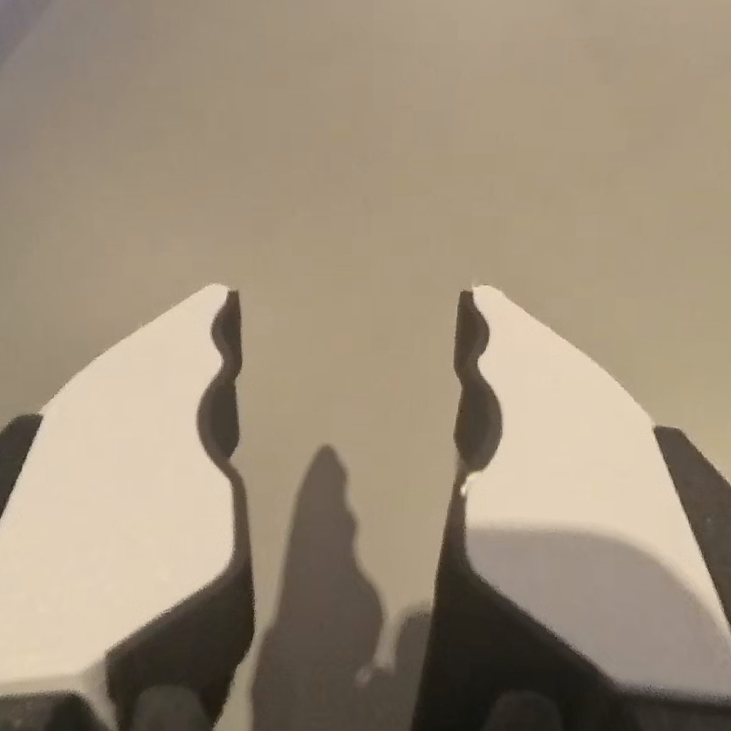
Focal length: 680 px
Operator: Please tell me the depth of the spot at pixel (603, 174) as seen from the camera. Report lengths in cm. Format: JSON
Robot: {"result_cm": 26.7}
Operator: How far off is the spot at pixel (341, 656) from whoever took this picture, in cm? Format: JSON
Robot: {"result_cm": 23.3}
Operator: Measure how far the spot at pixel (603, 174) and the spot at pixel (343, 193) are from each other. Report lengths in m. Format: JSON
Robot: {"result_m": 0.111}
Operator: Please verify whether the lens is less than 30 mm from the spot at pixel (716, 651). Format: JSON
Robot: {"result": false}
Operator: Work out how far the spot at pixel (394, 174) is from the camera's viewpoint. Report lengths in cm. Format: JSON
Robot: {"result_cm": 30.2}
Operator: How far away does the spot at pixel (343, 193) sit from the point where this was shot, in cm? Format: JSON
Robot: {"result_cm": 30.8}
